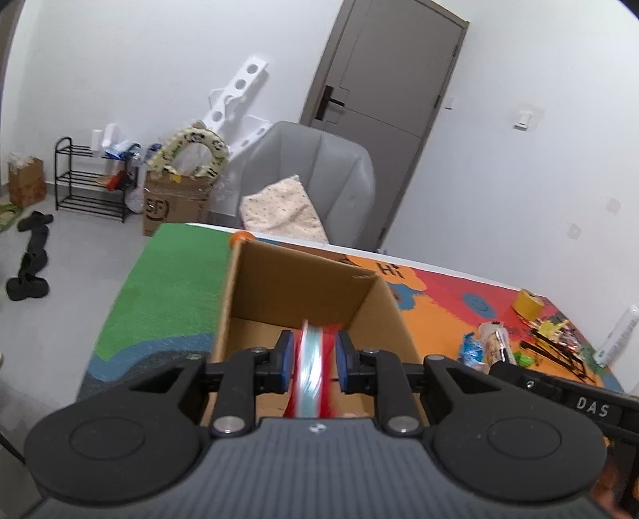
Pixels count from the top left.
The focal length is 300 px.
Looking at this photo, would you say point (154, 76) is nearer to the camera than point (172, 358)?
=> No
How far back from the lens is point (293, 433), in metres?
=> It's roughly 0.06 m from the lens.
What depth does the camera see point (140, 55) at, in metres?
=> Roughly 1.27 m from the viewpoint.
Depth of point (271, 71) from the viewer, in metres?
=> Close to 1.52 m.
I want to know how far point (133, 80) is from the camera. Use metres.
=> The depth is 1.35 m.
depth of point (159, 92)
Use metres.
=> It's about 1.44 m away.
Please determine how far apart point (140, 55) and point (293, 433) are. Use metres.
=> About 2.13 m.
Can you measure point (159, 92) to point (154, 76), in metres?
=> Straight line: 0.12 m.
